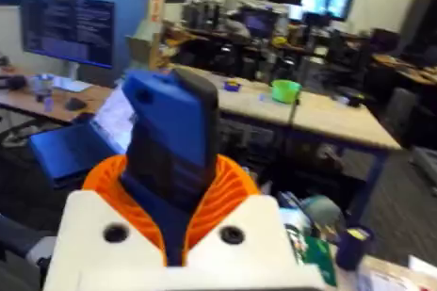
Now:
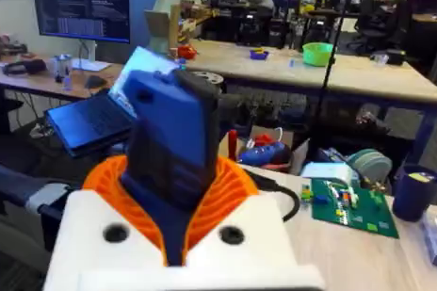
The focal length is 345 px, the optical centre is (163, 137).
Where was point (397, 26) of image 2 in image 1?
[360, 64]
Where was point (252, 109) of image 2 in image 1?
[223, 136]
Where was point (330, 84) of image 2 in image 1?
[294, 122]
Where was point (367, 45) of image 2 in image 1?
[333, 78]
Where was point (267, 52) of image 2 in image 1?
[239, 84]
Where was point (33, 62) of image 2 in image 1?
[14, 78]
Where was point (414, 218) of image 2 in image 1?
[351, 268]
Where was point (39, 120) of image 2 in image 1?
[13, 129]
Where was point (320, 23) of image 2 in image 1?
[289, 62]
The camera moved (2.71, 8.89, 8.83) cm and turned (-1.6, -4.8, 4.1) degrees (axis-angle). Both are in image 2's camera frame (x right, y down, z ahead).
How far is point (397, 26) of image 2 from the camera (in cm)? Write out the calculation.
Same point in image 1: (360, 64)
Lens distortion: small
Corrected for the turn = (360, 64) rotated by (1.6, 4.8, -4.1) degrees = (395, 34)
Shift in y = 34 − 26 = 8 px, too small to triangulate
Estimated depth ≈ 559.3 cm
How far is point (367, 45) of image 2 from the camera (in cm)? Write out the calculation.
Same point in image 1: (333, 78)
Lens distortion: small
Corrected for the turn = (333, 78) rotated by (1.6, 4.8, -4.1) degrees = (366, 51)
Shift in y = 51 − 45 = 6 px, too small to triangulate
Estimated depth ≈ 577.3 cm
